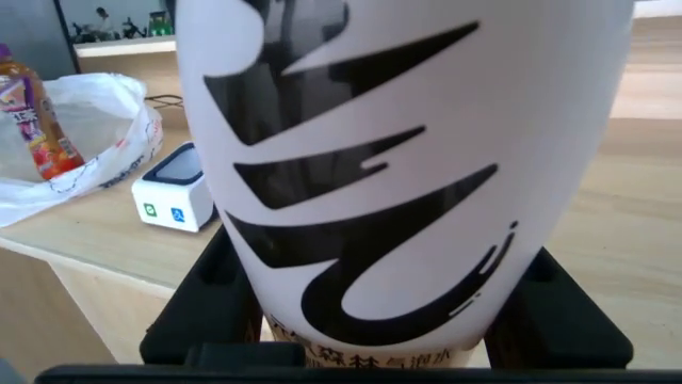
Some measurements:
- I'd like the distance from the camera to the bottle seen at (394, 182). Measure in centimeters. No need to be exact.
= 5
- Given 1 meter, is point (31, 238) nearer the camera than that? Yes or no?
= yes
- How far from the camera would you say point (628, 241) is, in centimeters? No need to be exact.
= 32
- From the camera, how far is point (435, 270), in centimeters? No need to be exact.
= 6
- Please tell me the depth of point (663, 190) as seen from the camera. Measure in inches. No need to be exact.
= 14
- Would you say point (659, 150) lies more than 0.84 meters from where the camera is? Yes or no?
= no
